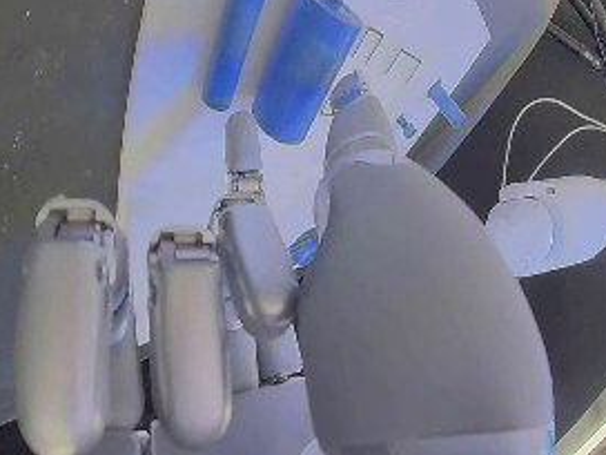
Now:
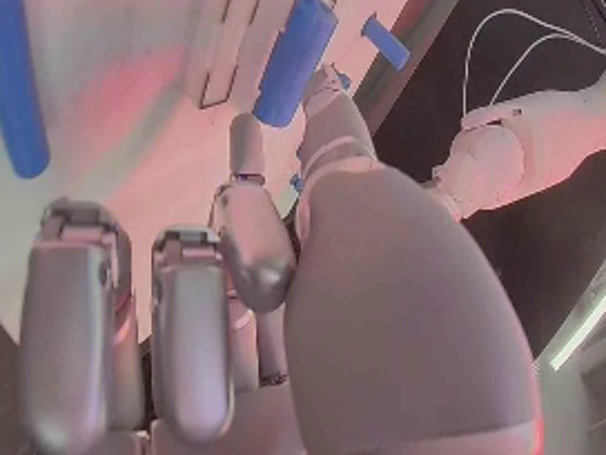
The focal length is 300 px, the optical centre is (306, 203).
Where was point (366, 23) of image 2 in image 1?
[432, 87]
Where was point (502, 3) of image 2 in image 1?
[545, 92]
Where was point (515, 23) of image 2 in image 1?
[555, 112]
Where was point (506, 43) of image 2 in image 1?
[546, 131]
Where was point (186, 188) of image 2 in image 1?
[278, 182]
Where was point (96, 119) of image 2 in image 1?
[254, 93]
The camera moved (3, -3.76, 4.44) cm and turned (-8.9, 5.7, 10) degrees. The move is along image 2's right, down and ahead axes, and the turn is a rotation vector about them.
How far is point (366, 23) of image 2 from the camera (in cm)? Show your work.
Match in image 1: (432, 87)
Lens distortion: too large to triangulate
Depth ≈ 23.9 cm
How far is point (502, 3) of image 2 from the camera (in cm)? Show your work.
Match in image 1: (545, 92)
Lens distortion: too large to triangulate
Depth ≈ 53.6 cm
